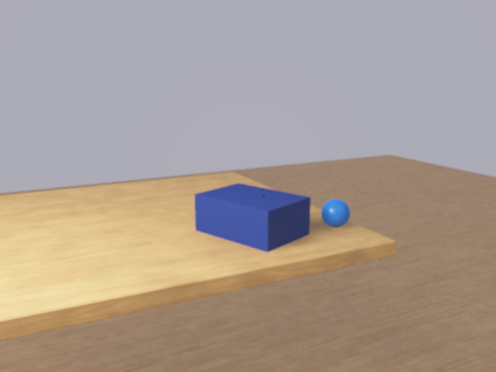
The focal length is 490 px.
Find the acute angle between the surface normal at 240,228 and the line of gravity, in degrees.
90

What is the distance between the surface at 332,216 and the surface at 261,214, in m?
0.179

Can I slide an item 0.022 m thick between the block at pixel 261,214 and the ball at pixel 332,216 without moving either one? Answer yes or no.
Yes.

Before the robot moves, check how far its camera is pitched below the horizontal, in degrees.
13

